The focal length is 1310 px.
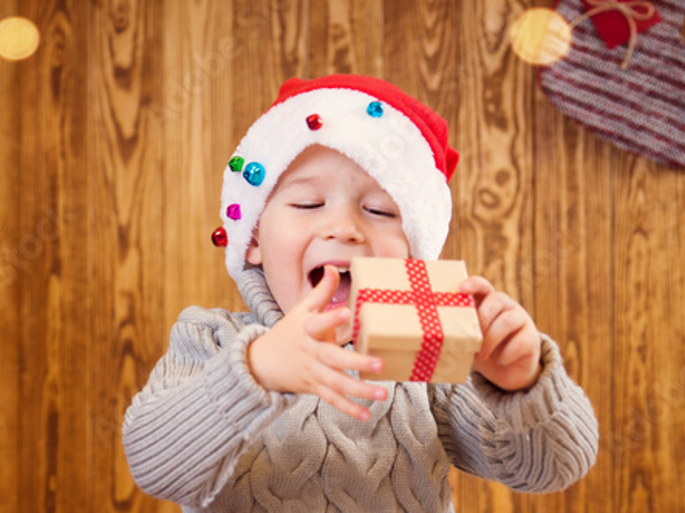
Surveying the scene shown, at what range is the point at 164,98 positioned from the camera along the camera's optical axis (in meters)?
2.40

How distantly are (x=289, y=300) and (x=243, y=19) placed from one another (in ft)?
3.75

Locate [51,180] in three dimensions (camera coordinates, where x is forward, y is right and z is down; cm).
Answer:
(241, -53, -14)

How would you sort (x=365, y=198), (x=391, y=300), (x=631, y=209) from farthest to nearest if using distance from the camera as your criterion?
1. (x=631, y=209)
2. (x=365, y=198)
3. (x=391, y=300)

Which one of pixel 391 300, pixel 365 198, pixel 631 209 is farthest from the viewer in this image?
pixel 631 209

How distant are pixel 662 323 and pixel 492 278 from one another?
0.97 ft

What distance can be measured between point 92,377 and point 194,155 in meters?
0.44

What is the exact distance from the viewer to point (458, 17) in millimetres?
2331

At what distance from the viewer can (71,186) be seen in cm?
240

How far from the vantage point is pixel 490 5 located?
2321 millimetres

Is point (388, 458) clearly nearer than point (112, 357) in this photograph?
Yes

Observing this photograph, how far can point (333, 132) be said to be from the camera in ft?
4.46

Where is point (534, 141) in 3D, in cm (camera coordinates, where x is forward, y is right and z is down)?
(228, 33, -20)

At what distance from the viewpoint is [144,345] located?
2342mm

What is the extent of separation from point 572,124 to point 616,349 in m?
0.39

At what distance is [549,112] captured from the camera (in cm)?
228

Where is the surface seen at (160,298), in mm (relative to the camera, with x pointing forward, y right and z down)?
(2348, -327, 77)

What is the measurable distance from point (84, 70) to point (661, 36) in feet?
3.36

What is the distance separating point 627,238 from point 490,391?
1059 mm

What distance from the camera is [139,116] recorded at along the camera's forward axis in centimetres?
240

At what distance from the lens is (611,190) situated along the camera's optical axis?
2.26 metres

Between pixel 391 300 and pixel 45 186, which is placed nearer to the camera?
pixel 391 300
